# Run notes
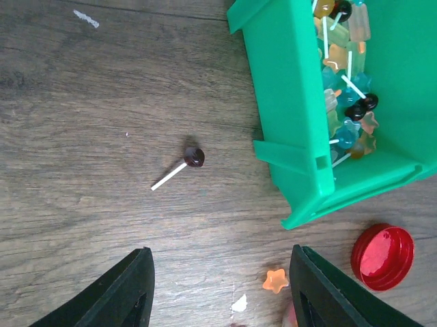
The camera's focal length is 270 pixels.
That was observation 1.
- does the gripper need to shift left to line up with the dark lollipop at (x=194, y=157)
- yep
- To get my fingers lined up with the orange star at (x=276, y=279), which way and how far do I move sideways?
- 1.8 inches right
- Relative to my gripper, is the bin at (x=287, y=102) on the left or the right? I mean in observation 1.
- right
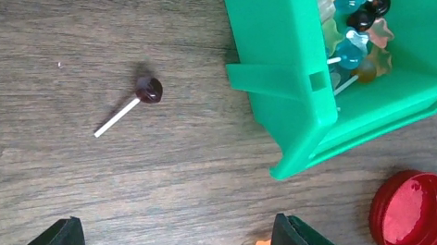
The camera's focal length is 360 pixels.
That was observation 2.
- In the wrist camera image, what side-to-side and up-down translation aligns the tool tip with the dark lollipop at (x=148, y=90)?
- 0.6 inches left and 0.1 inches up
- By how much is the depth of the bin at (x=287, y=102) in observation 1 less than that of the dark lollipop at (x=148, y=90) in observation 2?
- 1.5 inches
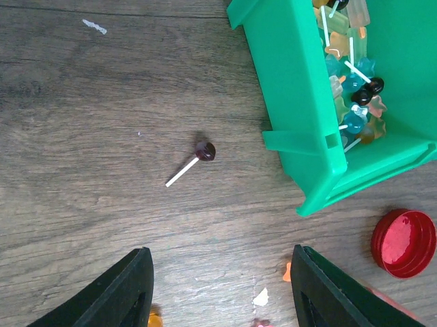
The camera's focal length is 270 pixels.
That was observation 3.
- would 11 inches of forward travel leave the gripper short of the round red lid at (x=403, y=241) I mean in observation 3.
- nope
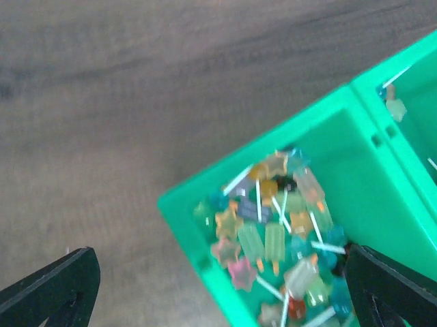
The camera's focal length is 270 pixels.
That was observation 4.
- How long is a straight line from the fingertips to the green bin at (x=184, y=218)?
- 1.3 inches
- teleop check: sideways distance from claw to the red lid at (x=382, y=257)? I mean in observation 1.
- 6.3 inches right
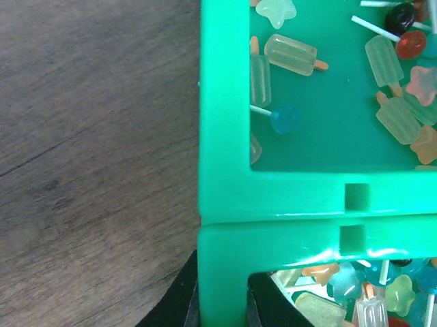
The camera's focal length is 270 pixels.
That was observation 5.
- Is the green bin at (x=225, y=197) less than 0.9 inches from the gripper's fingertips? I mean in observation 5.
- nope
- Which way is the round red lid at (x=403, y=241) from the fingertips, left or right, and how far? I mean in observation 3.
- 6.9 inches right
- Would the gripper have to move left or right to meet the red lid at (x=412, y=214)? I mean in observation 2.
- right
